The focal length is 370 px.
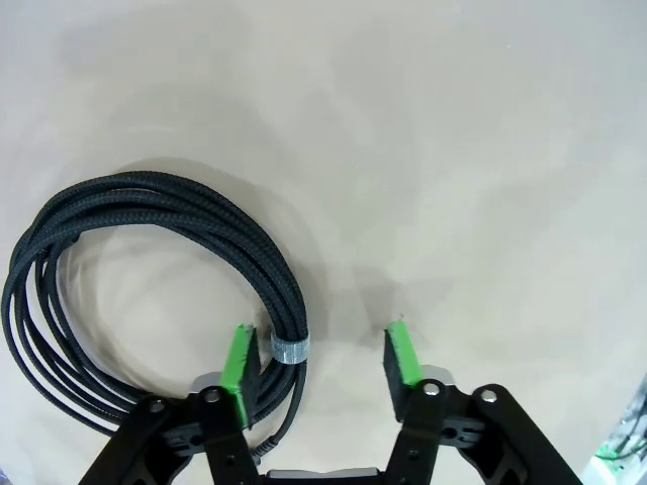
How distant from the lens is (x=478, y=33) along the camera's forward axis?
11.4cm

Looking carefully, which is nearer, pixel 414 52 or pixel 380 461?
pixel 414 52

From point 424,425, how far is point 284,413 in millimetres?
109

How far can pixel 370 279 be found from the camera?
0.490 feet

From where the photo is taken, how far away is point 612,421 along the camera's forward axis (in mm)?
208

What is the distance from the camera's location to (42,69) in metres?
0.109

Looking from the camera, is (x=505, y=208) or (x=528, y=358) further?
(x=528, y=358)

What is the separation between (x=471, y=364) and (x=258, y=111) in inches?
6.02

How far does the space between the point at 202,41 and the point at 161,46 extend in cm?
1.6

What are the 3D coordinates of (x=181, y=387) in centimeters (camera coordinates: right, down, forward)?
(-7.2, 7.1, 16.9)

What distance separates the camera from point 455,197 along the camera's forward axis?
0.138 metres

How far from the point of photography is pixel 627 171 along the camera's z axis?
0.134m

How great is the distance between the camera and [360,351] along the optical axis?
163 millimetres

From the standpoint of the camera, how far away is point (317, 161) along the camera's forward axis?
0.131 meters

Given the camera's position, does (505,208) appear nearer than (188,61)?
No

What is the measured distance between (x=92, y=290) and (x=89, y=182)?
0.188ft

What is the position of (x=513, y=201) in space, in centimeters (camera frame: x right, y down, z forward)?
(8.0, -2.0, 13.9)

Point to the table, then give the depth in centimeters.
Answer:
(456, 153), 13.1 centimeters
